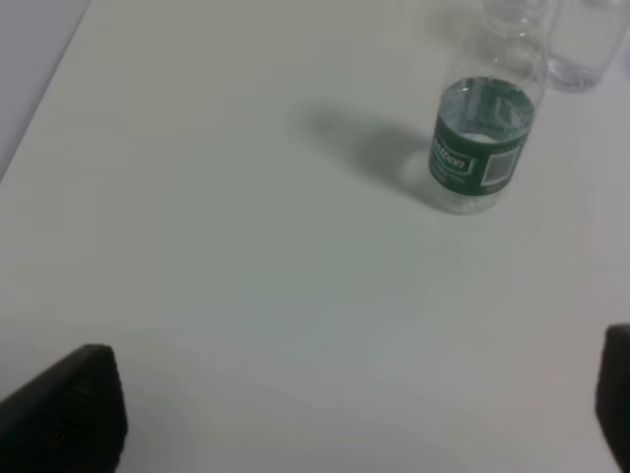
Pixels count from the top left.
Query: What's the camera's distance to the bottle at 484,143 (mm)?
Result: 381 mm
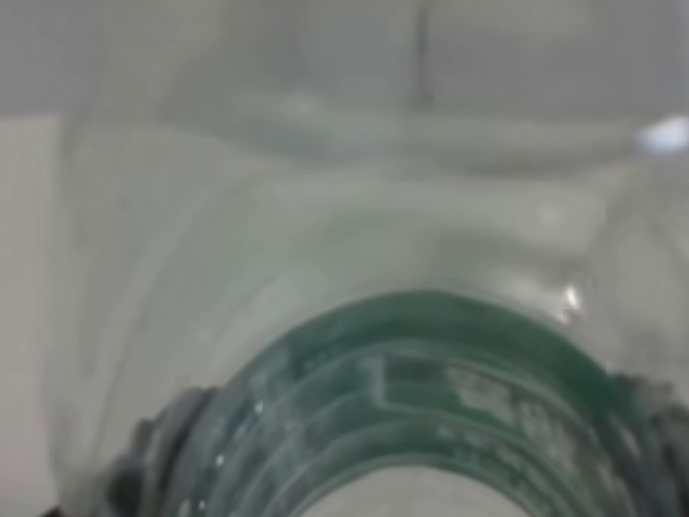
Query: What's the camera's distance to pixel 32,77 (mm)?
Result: 315 mm
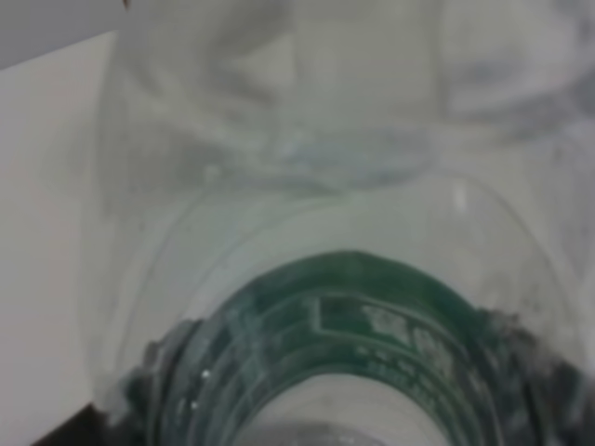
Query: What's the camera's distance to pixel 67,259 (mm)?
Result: 194 mm
